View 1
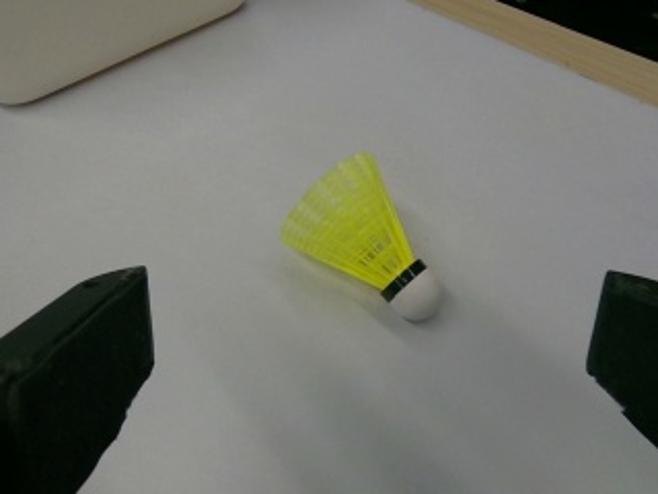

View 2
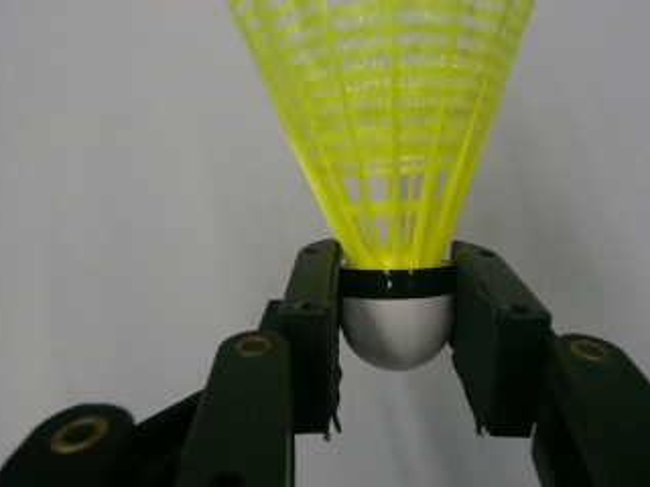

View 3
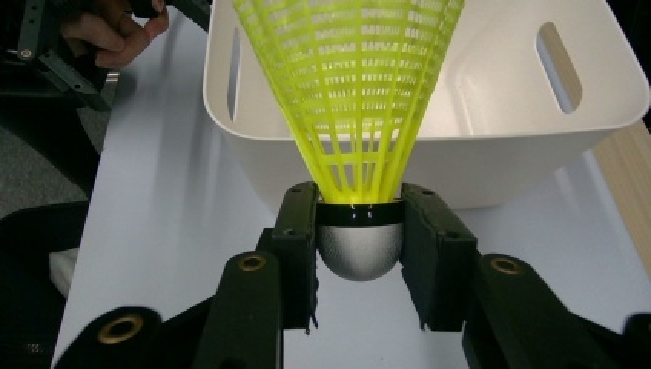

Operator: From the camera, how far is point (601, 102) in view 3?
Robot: 22.2 centimeters
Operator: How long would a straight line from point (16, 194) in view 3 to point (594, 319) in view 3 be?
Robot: 139.2 centimeters
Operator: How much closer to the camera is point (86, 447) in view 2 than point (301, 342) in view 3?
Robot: 21.7 centimeters
